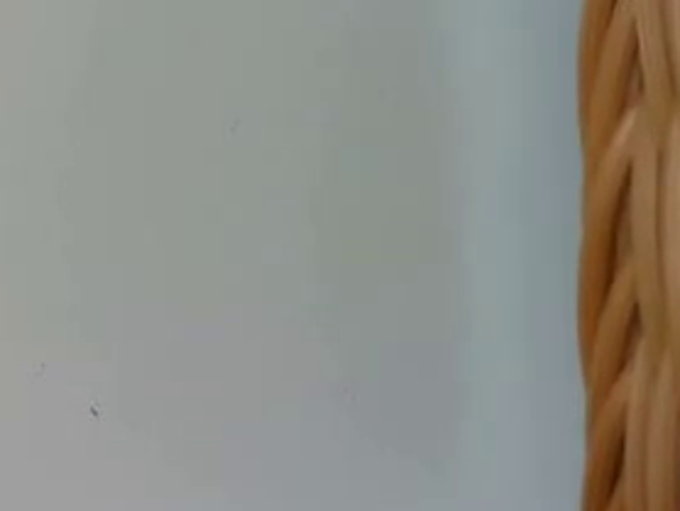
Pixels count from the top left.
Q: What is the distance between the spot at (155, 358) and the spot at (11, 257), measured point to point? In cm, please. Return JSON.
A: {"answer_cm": 3.5}
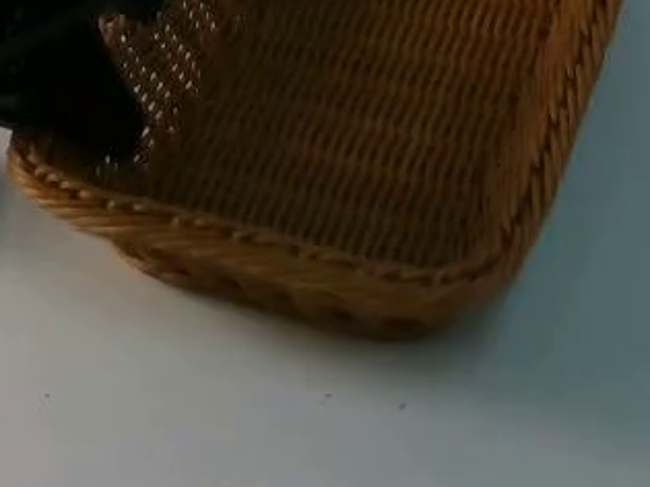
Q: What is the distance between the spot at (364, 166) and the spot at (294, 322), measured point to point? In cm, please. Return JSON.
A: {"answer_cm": 8.5}
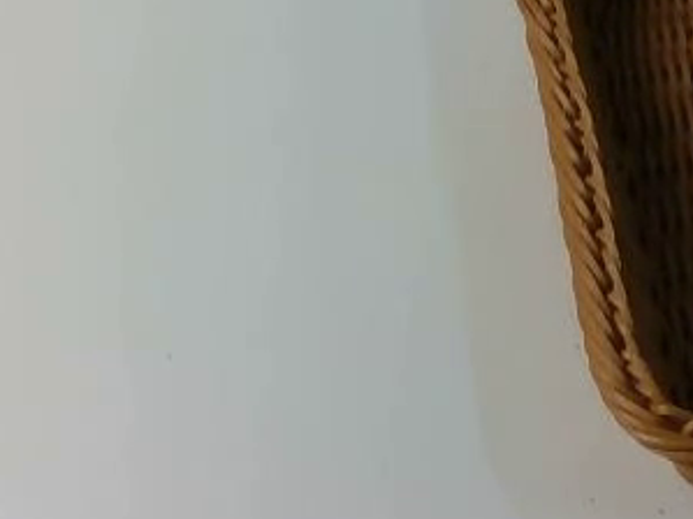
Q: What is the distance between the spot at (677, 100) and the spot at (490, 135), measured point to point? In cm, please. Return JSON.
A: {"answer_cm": 7.4}
